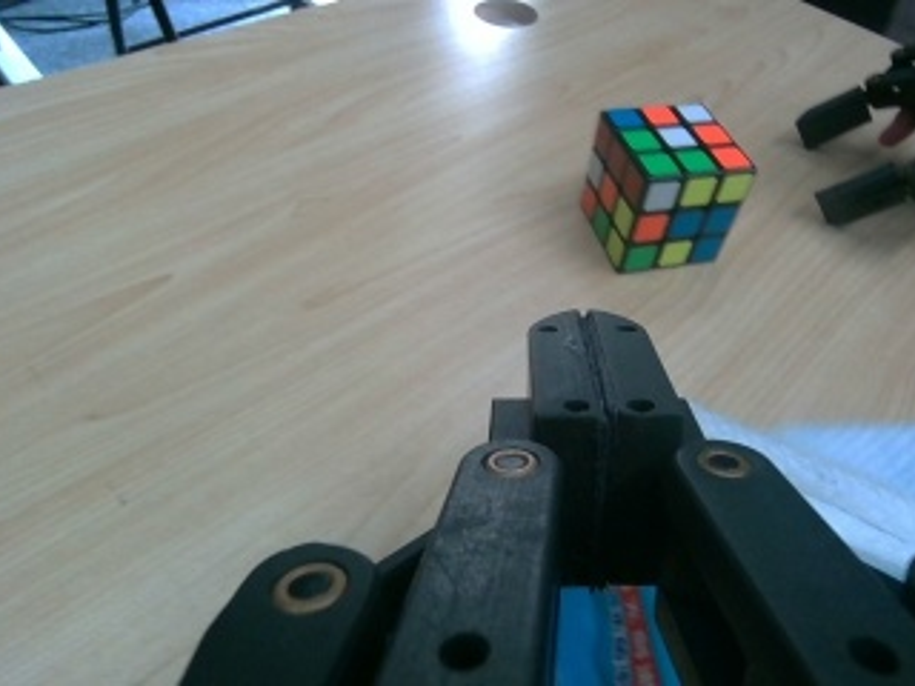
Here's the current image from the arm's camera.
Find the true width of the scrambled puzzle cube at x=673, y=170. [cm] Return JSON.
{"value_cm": 8}
